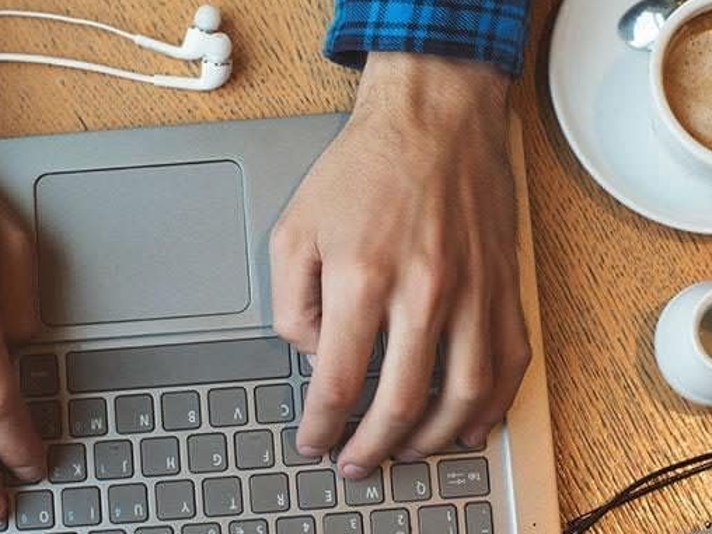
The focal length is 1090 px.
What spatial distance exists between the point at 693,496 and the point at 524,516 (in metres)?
0.10

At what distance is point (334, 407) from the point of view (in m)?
0.54

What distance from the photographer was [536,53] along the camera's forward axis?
2.05ft

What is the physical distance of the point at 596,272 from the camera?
1.99 feet

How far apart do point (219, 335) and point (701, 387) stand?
0.25 metres

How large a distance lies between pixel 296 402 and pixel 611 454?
0.57ft

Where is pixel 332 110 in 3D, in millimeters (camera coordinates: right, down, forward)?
(-13, -89, 620)

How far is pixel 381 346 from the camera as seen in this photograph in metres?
0.58

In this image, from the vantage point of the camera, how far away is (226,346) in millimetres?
576

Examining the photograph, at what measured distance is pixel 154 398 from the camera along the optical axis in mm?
571

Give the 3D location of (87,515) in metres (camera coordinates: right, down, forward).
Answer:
(-0.14, 0.13, 0.56)

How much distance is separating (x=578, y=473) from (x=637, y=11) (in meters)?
0.25

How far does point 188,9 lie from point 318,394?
0.78 ft

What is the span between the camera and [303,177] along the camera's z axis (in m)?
0.60

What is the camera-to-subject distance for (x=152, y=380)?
57cm

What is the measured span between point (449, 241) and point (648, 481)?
0.56 ft

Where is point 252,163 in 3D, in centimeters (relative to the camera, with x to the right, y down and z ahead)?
(-6, -6, 59)

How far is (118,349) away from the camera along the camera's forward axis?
57 centimetres
